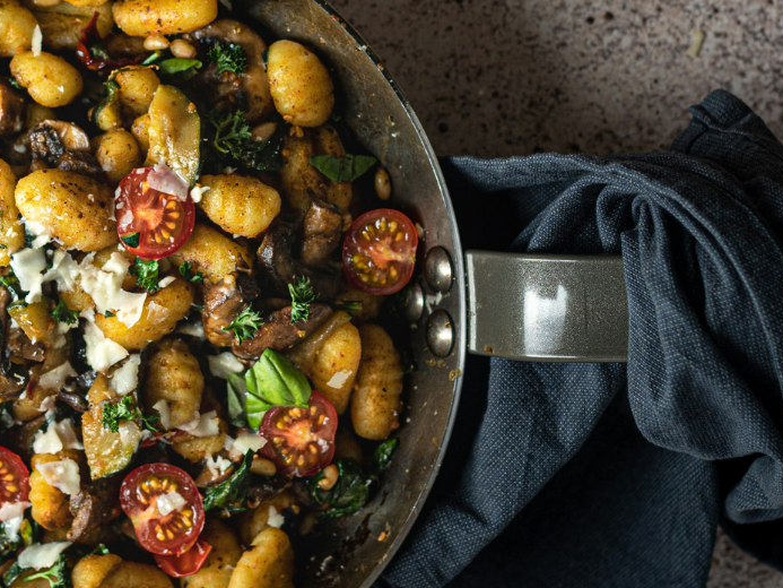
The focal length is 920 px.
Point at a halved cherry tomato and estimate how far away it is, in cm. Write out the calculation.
Position in the image: (154, 212)
Opposite edges: (150, 167), (156, 258)
Apparent size = sqrt((156 - 150)^2 + (258 - 167)^2) = 91 px
Actual size ≈ 2.8 cm
Distance from the camera = focal length * actual size / apparent size = 920 * 2.8 / 91 = 28.3 cm
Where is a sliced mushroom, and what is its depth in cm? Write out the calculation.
Position in the image: (280, 330)
Opposite edges: (232, 352), (330, 309)
Apparent size = sqrt((330 - 232)^2 + (352 - 309)^2) = 107 px
Actual size ≈ 3.4 cm
Distance from the camera = focal length * actual size / apparent size = 920 * 3.4 / 107 = 29.2 cm
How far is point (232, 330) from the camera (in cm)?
29.4
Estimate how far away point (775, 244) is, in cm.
25.9
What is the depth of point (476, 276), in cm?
27.5
